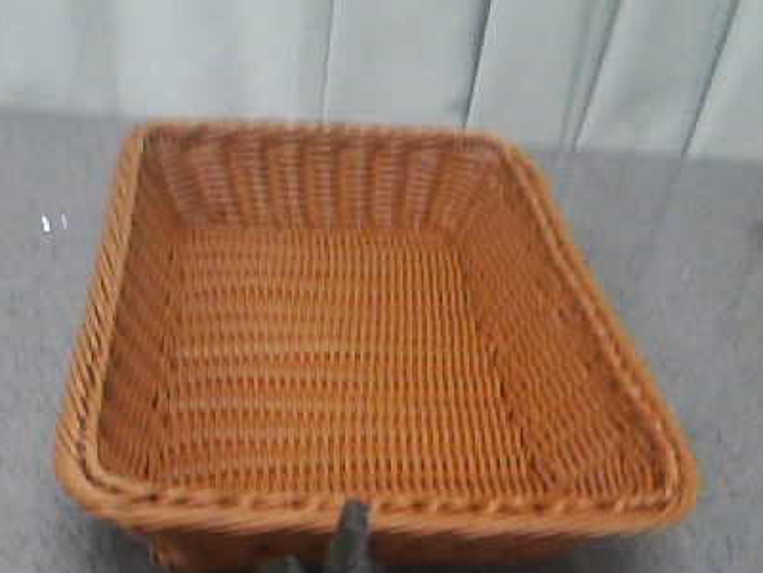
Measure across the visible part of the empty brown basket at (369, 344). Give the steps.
Actual span ≈ 24.1 cm
Edge pixels: (77, 346), (632, 346)
Span in the image = 632 - 77 = 555 px
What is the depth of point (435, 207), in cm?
59.8
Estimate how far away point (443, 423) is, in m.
0.45
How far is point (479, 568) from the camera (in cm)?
39.8
